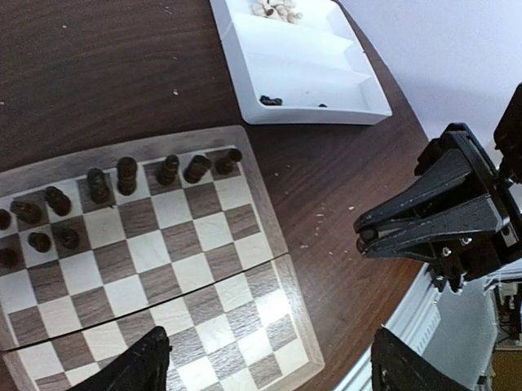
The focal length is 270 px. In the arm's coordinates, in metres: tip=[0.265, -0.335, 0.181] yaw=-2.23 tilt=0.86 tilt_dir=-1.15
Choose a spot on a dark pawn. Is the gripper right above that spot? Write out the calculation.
Dark pawn: pixel (200, 164)
Going straight down, the gripper lands at: (187, 310)
Gap right in the picture ~ -0.007 m (measured parallel to the ground, though from here the point appears right of the landing spot)
Gap up in the picture ~ 0.116 m
Picture right, in the arm's axes = (cos(yaw), sin(yaw)) = (cos(-2.23), sin(-2.23)) = (-0.612, -0.790)
Picture up, in the arm's axes = (-sin(yaw), cos(yaw)) = (0.790, -0.612)
Move = gap right * picture right + gap up * picture up = -0.007 * (-0.612, -0.790) + 0.116 * (0.790, -0.612) = (0.096, -0.065) m
Goal = tip + move = (0.265, -0.335) + (0.096, -0.065) = (0.361, -0.400) m
Distance to move = sqrt(0.096**2 + (-0.065)**2) = 0.116 m
Lined up (within 0.02 m)? 0.116 >= 0.02, so no
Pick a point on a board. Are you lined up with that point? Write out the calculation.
Board: pixel (161, 246)
Going straight down, the gripper lands at: (187, 310)
Gap right in the picture ~ -0.026 m
Gap up in the picture ~ 0.053 m
Picture right, in the arm's axes = (cos(yaw), sin(yaw)) = (cos(-2.23), sin(-2.23)) = (-0.612, -0.790)
Picture up, in the arm's axes = (-sin(yaw), cos(yaw)) = (0.790, -0.612)
Move = gap right * picture right + gap up * picture up = -0.026 * (-0.612, -0.790) + 0.053 * (0.790, -0.612) = (0.058, -0.012) m
Goal = tip + move = (0.265, -0.335) + (0.058, -0.012) = (0.323, -0.347) m
Distance to move = sqrt(0.058**2 + (-0.012)**2) = 0.059 m
Lined up (within 0.02 m)? 0.059 >= 0.02, so no
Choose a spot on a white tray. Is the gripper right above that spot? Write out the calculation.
White tray: pixel (311, 64)
Going straight down, the gripper lands at: (187, 310)
Gap right in the picture ~ 0.155 m
Gap up in the picture ~ 0.355 m
Picture right, in the arm's axes = (cos(yaw), sin(yaw)) = (cos(-2.23), sin(-2.23)) = (-0.612, -0.790)
Picture up, in the arm's axes = (-sin(yaw), cos(yaw)) = (0.790, -0.612)
Move = gap right * picture right + gap up * picture up = 0.155 * (-0.612, -0.790) + 0.355 * (0.790, -0.612) = (0.186, -0.340) m
Goal = tip + move = (0.265, -0.335) + (0.186, -0.340) = (0.451, -0.675) m
Distance to move = sqrt(0.186**2 + (-0.340)**2) = 0.388 m
Lined up (within 0.02 m)? 0.388 >= 0.02, so no
